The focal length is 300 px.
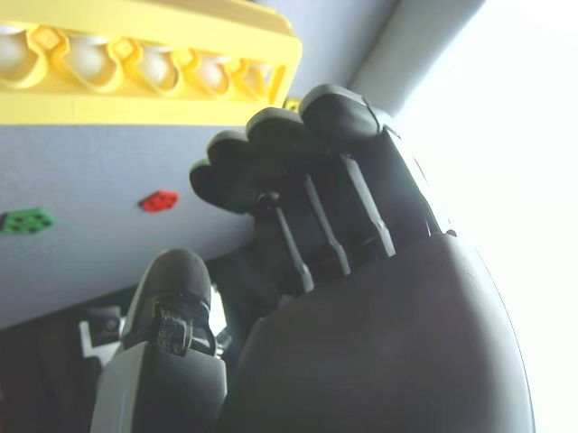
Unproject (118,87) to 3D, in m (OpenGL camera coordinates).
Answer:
(-0.137, 0.103, -0.212)

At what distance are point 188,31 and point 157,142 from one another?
0.193 metres

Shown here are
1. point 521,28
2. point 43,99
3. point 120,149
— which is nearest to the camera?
point 43,99

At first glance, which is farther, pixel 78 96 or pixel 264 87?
pixel 264 87

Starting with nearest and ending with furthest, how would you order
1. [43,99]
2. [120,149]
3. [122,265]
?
1. [43,99]
2. [120,149]
3. [122,265]

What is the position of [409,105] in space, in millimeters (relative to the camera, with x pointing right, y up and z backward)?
(135, 167, -399)

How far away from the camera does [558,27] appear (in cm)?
25.1

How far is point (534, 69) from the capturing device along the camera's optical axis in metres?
0.279

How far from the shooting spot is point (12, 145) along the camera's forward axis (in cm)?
27.8

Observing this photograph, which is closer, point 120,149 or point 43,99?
point 43,99

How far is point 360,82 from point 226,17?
265 mm

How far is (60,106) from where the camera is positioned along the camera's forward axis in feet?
0.643

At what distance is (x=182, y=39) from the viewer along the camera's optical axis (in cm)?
21.3

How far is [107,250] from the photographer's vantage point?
52.9 cm

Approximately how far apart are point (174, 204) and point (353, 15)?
1.263 ft

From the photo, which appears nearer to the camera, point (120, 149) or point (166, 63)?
point (166, 63)

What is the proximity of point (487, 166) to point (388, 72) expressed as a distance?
0.180 metres

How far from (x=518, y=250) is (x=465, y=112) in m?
0.174

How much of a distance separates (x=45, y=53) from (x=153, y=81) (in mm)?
65

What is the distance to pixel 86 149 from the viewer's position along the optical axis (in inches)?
12.80

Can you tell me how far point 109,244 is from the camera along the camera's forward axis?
0.519m

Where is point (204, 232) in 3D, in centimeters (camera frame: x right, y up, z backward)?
(-23.3, -0.5, -66.3)

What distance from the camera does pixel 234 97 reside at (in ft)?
0.876
